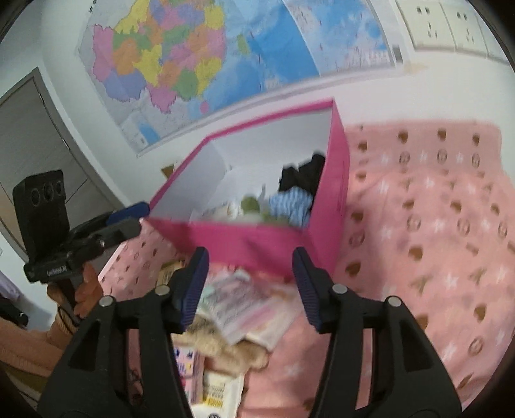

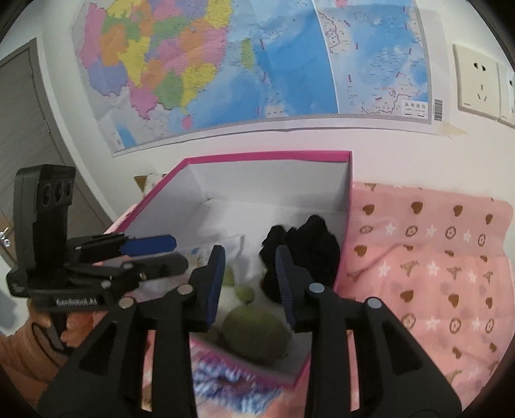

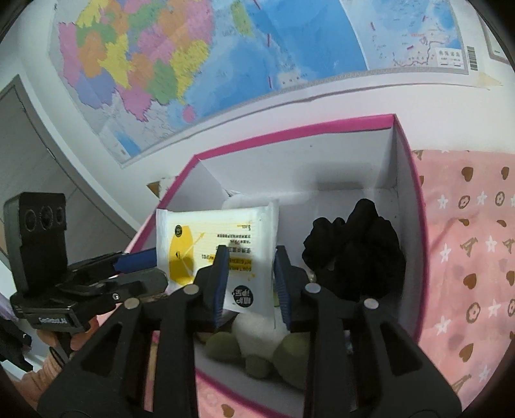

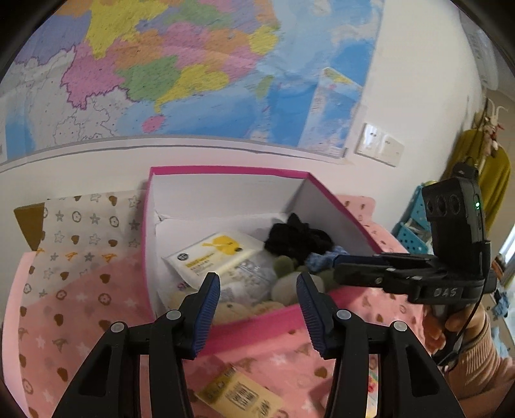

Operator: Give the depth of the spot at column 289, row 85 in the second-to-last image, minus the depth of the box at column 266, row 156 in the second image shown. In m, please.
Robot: -0.076
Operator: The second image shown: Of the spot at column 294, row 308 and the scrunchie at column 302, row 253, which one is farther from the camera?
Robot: scrunchie at column 302, row 253
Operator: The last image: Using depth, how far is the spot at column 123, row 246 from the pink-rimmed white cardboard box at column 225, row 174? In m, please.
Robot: 0.192
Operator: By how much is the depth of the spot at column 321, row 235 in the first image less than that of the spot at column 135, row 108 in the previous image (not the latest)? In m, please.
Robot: 0.167
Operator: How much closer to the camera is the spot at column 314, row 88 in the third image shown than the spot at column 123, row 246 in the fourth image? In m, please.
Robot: 0.069
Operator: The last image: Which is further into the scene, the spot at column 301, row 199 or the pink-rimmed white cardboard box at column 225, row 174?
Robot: spot at column 301, row 199
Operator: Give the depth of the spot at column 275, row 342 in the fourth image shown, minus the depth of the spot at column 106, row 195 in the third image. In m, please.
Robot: -0.833
